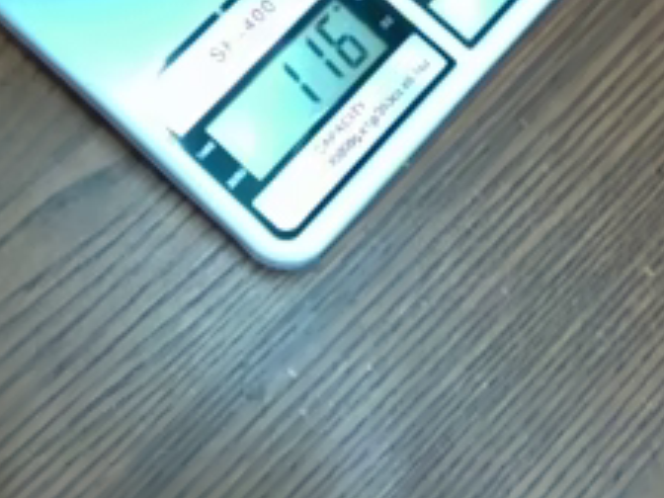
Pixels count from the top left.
From the camera, how far is the white scale at 297,57? Reply in plain English.

Roughly 252 millimetres.

i need the depth for pixel 78,366
Reply in plain English.

Approximately 247 millimetres.

Pixel 469,114 to the white scale at 297,57, how far? Reply in plain English.

About 53 millimetres, straight-line.

What distance is pixel 321,291 from the camera at? Reply in plain English.

Pixel 321,291 sits about 257 millimetres away.

What's the camera depth reading for pixel 603,78? Reply in plain English.

Depth: 279 millimetres.

